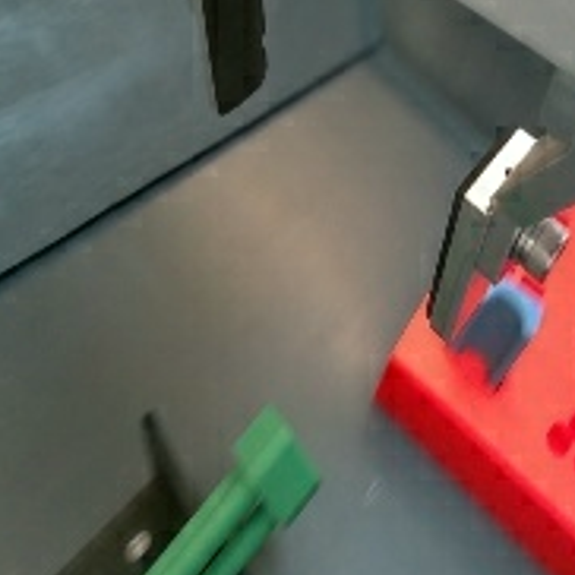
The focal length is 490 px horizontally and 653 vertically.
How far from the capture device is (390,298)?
0.415 meters

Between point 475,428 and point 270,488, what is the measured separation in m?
0.153

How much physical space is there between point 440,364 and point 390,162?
0.209m

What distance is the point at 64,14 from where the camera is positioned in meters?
0.390

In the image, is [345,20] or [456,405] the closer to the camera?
[456,405]

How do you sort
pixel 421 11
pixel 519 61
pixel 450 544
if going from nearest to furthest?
pixel 450 544
pixel 519 61
pixel 421 11

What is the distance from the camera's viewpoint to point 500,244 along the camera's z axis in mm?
107

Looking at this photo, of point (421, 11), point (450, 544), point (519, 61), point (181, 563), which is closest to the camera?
point (181, 563)

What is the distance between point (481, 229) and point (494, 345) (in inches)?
9.49

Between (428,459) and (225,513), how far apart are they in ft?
0.586

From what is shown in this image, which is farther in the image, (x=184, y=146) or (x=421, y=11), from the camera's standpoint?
(x=421, y=11)

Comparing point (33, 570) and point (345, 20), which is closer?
point (33, 570)

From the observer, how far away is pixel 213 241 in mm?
419

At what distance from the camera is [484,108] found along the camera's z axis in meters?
0.515

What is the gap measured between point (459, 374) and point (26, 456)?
0.940ft

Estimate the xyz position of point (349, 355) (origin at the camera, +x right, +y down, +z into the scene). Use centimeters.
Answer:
(4.9, 4.0, 38.5)

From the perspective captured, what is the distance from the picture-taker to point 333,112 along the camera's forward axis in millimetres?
515

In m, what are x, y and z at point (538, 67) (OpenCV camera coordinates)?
(0.247, -0.162, 0.469)

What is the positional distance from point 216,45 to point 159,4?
32.7 centimetres

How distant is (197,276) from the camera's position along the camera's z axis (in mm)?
401

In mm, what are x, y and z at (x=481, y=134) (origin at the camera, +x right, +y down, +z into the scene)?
(211, -125, 523)

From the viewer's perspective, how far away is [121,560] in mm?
295

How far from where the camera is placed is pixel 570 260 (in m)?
0.392
